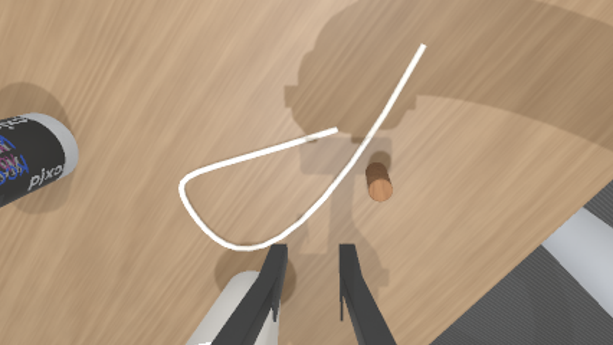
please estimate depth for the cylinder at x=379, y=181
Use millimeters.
Its depth is about 252 mm.
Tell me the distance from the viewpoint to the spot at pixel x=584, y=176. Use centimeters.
Around 27.3 cm.
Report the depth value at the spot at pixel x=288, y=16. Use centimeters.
The camera is 25.6 cm from the spot at pixel x=288, y=16.
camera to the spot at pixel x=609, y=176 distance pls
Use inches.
Approximately 10.7 in.
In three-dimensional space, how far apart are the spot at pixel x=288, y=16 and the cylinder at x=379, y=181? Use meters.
It comes to 0.134 m.
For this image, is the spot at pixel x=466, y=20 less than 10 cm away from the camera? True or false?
False.
